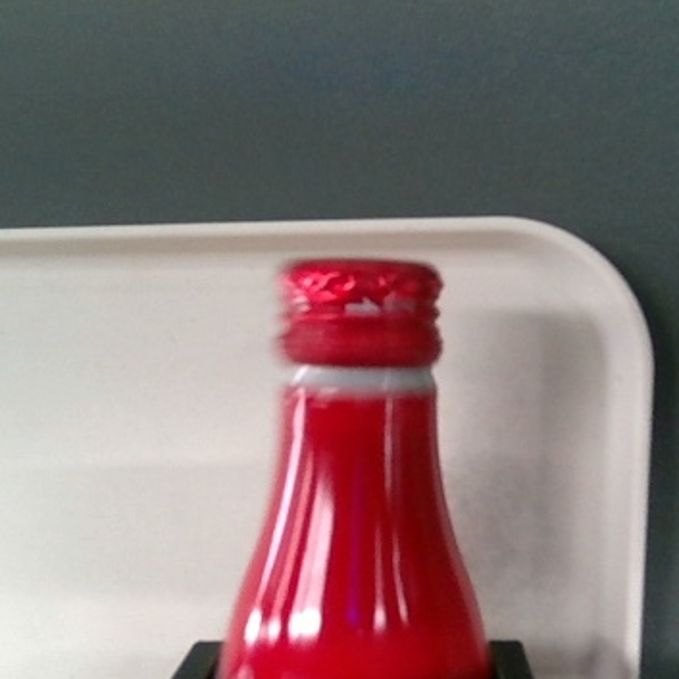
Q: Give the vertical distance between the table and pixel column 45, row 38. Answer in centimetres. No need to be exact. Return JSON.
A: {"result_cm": 0}
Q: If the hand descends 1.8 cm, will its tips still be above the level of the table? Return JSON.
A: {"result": true}
